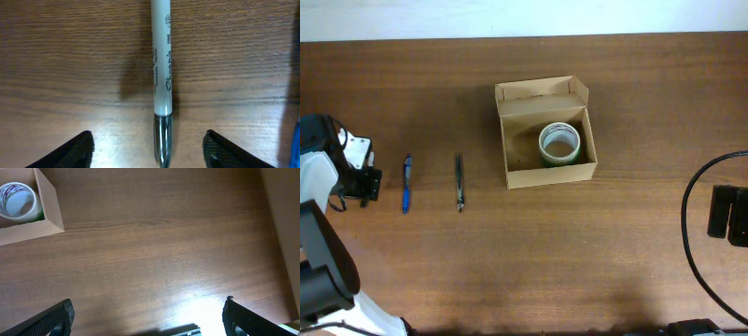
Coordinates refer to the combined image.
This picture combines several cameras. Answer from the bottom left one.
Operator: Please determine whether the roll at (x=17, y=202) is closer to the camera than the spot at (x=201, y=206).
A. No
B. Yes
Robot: B.
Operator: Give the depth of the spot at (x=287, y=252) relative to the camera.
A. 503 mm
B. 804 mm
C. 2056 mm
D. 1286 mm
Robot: A.
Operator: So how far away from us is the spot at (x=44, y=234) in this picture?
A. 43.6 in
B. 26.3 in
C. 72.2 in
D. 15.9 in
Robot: D.
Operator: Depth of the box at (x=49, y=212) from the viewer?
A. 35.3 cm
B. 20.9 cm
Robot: A.
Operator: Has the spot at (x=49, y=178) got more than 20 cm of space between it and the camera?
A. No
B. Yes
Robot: B.
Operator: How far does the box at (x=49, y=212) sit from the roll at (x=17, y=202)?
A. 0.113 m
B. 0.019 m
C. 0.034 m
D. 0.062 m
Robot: A.
